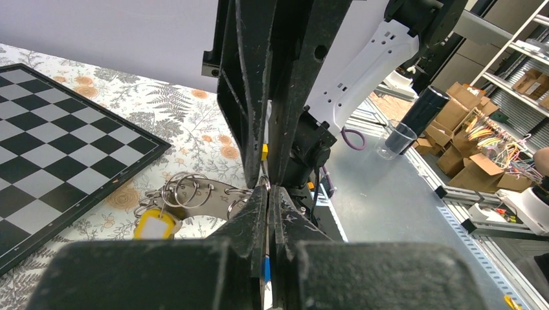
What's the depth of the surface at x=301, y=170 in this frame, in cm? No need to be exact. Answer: around 51 centimeters
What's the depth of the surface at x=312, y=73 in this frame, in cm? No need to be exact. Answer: around 15 centimeters
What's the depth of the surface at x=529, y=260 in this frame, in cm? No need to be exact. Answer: around 75 centimeters
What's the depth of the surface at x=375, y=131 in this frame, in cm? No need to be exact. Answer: around 93 centimeters
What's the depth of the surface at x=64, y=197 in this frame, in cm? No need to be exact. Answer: around 34 centimeters
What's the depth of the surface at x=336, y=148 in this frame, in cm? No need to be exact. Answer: around 74 centimeters
